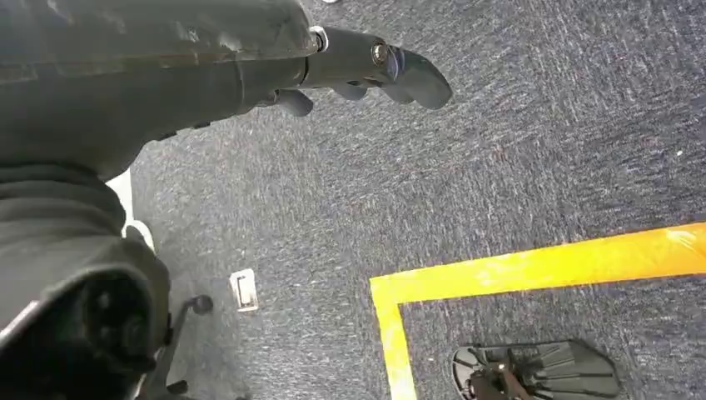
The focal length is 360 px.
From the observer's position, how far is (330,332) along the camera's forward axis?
850 millimetres

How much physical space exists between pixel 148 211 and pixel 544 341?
1.530m

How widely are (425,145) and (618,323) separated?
1.331 feet

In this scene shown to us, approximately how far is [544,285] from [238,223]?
85.1cm

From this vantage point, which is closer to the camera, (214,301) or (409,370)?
(409,370)

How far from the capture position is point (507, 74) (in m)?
0.580

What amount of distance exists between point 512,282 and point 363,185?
1.157 feet

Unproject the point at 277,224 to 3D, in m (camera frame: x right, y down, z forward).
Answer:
(-0.220, 0.062, 0.965)

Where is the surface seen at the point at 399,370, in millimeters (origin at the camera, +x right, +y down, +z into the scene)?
(82, 343, 722)

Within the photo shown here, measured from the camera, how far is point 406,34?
70.4 cm

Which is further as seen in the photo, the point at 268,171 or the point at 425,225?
the point at 268,171

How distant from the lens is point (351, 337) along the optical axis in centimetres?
80.6

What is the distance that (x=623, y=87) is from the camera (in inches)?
18.97

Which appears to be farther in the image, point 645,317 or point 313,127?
point 313,127

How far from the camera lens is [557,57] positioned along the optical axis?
534 mm

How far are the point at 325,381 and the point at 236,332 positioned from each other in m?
0.382

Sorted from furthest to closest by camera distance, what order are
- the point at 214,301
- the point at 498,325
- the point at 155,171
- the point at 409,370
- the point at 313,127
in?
the point at 155,171 → the point at 214,301 → the point at 313,127 → the point at 409,370 → the point at 498,325

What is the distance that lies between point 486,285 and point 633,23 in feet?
1.418

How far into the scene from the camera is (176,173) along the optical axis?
1.340 m

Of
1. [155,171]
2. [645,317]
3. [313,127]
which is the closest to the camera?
[645,317]

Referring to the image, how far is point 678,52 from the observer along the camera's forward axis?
1.474 ft

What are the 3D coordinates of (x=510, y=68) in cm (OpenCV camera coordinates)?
(24.7, -21.7, 57.7)

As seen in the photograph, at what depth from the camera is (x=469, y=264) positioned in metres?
0.621
